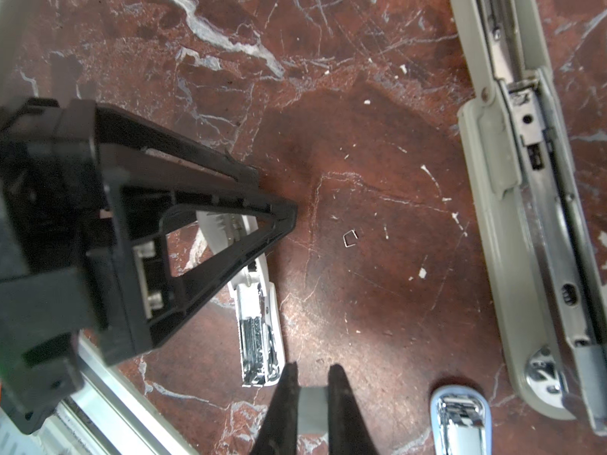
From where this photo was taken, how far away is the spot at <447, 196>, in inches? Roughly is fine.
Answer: 5
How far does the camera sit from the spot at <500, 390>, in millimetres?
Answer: 132
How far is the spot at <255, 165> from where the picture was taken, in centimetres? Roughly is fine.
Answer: 17
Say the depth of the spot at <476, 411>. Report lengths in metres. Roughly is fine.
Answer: 0.13
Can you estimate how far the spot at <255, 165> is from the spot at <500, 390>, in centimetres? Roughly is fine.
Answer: 18
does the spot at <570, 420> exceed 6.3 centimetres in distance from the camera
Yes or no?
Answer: Yes
